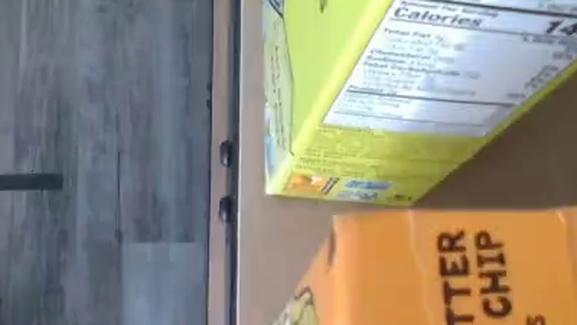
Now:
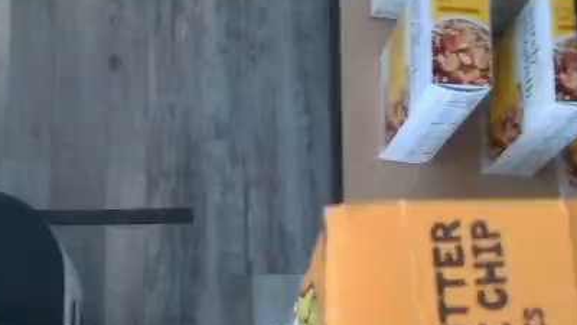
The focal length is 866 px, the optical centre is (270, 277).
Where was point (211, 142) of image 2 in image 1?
[83, 105]
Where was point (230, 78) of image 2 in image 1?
[105, 39]
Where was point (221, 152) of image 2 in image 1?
[94, 116]
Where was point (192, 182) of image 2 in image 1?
[63, 147]
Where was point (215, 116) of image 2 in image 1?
[89, 78]
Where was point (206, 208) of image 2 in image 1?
[77, 174]
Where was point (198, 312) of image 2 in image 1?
[64, 281]
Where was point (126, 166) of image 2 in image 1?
out of view
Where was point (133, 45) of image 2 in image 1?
[5, 3]
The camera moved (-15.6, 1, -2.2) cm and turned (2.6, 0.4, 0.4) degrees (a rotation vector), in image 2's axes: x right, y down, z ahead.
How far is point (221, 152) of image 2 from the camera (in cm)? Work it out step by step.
Same point in image 1: (94, 116)
Lens distortion: small
Without the rotation = (94, 116) rotated by (-2.6, -0.4, -0.4) degrees = (88, 157)
Disparity in x = 88 − 221 = -133 px
Pixels from centre = 88 − 270 = -182 px
Depth = (focal length × move right − pixels from centre × move ahead) / disparity = (866 × (-15.6) − (-182) × (-2.2)) / (-133) = (-13509.6 − 400.4) / (-133) = -13910 / (-133) = 104.6 cm
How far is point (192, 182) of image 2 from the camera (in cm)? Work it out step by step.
Same point in image 1: (63, 147)
Lens distortion: small
Without the rotation = (63, 147) rotated by (-2.6, -0.4, -0.4) degrees = (57, 188)
Disparity in x = 57 − 192 = -135 px
Pixels from centre = 57 − 270 = -213 px
Depth = (focal length × move right − pixels from centre × move ahead) / disparity = (866 × (-15.6) − (-213) × (-2.2)) / (-135) = (-13509.6 − 468.6) / (-135) = -13978.2 / (-135) = 103.5 cm
